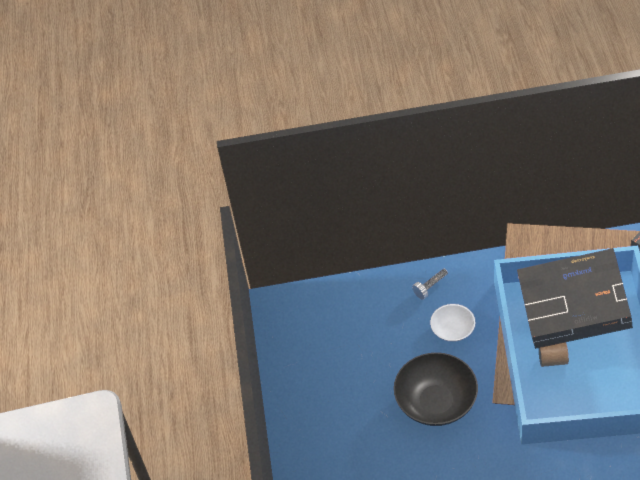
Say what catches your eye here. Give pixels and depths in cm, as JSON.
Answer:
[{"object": "box", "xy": [574, 298], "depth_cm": 258.0}, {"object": "bolt", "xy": [428, 284], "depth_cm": 277.1}]

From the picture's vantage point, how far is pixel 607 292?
2.57 m

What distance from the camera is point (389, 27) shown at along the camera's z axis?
4271 millimetres

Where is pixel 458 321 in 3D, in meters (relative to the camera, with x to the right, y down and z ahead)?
(0.291, 0.171, 2.730)

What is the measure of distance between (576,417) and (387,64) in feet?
6.34

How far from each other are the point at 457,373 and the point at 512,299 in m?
0.23

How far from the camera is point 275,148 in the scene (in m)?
2.94

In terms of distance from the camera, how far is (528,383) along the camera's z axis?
261.7 centimetres

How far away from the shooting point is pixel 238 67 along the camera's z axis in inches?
166.24

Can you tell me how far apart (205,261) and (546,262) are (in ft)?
4.22

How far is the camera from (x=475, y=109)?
2931mm

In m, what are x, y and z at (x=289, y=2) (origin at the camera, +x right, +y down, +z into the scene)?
(-0.103, -0.803, 4.397)

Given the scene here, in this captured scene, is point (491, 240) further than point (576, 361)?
Yes

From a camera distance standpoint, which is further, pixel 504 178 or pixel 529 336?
pixel 504 178

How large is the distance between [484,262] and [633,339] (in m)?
0.36

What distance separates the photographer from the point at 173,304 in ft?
11.96

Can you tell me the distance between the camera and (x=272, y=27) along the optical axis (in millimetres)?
4327

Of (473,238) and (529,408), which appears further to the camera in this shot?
(473,238)
